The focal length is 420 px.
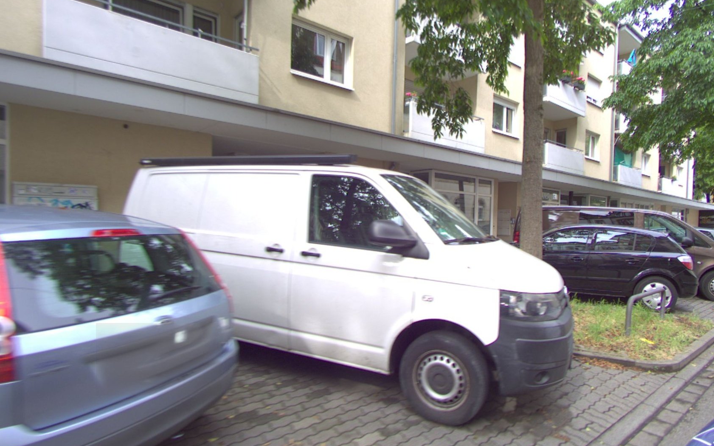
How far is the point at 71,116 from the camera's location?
758cm

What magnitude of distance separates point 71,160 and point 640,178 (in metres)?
28.2

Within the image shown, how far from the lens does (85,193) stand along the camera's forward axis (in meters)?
7.40

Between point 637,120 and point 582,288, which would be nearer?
point 582,288

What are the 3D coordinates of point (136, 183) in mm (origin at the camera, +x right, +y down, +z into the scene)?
(-2448, -424, 4770)

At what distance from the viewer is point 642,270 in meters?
7.16

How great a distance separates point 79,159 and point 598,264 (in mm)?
9783

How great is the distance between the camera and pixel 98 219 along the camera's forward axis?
7.68ft

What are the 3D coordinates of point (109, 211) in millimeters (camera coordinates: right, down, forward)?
(-1767, -74, 3058)

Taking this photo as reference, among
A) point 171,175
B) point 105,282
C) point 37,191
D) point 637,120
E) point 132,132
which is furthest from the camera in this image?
point 637,120

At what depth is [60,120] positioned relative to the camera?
24.5ft

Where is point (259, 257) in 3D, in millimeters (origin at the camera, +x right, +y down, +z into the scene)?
(-879, 303, 3810)

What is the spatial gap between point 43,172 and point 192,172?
4690 millimetres

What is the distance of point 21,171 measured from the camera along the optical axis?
7153mm

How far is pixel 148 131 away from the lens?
329 inches

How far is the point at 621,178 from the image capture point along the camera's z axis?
2309 centimetres

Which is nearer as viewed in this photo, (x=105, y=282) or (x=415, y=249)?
(x=105, y=282)

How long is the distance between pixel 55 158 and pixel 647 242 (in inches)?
416

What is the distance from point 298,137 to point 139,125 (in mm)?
3104

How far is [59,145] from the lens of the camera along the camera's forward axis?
24.5 feet

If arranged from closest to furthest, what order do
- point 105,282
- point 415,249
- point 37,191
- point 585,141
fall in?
point 105,282, point 415,249, point 37,191, point 585,141

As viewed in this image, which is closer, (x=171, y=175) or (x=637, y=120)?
(x=171, y=175)

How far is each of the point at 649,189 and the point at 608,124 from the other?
4.23 metres
